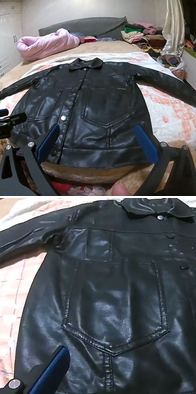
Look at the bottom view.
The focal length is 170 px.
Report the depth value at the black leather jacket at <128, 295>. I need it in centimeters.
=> 22.0 centimeters
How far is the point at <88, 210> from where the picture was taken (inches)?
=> 15.6 inches
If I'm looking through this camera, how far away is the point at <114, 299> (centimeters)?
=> 21.8 centimeters
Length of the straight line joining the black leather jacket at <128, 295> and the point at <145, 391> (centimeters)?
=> 12.0 centimeters
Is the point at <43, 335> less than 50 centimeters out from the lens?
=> Yes
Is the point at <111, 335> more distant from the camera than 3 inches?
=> Yes
